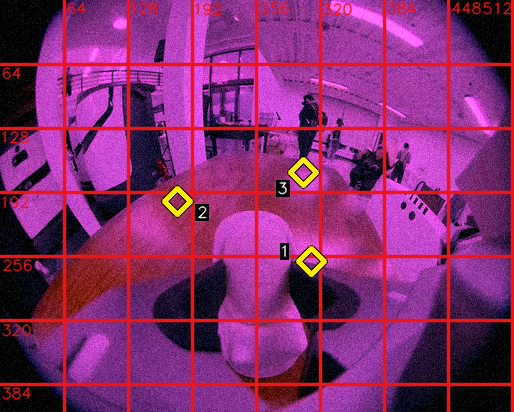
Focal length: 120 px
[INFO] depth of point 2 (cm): 25
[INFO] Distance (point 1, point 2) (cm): 29
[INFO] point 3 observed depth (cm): 46
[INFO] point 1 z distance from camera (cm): 16
